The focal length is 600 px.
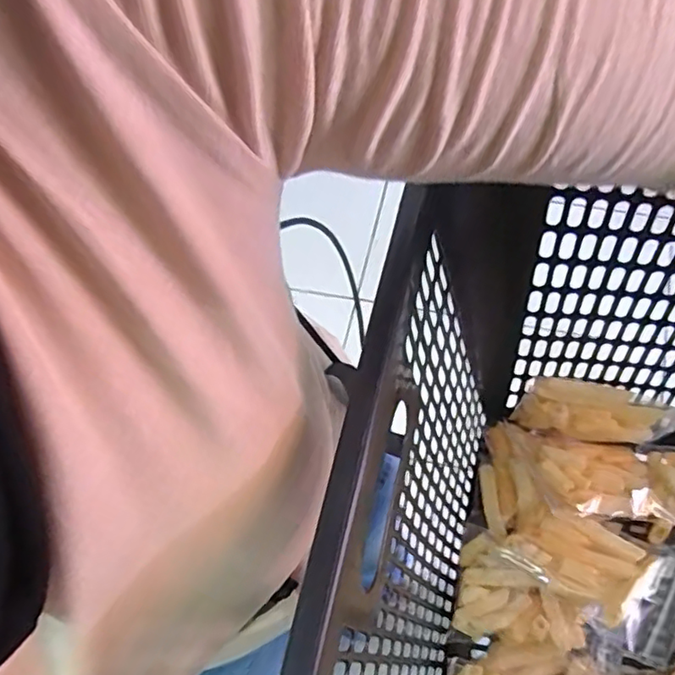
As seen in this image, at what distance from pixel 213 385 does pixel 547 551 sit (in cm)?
32.7

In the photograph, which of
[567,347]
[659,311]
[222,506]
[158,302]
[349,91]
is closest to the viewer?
[349,91]

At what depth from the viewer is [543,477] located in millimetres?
463

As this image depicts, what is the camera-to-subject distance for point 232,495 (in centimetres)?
24.6

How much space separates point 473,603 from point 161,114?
0.41 metres

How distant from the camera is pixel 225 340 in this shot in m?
0.21

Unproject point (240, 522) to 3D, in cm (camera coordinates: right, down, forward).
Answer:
(-4.1, 8.0, 25.5)

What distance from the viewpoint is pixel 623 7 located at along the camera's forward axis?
173mm

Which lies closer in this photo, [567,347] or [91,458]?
[91,458]

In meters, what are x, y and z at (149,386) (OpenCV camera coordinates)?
(-0.061, 0.018, 0.207)

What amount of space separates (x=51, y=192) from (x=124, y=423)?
0.256 ft

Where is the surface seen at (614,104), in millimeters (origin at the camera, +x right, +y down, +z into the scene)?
(90, -74, 192)

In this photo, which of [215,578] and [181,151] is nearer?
[181,151]

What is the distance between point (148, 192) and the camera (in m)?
0.17

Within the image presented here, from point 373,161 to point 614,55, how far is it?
7.9cm

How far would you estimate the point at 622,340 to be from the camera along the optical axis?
1.460 feet

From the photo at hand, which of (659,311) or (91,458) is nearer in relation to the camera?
(91,458)

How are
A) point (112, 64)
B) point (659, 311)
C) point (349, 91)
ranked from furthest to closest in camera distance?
point (659, 311)
point (349, 91)
point (112, 64)

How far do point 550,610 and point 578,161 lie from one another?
36.8cm

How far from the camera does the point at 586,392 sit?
462 millimetres

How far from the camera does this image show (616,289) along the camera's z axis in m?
0.40

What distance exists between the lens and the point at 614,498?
0.45 metres

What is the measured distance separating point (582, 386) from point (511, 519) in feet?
0.42
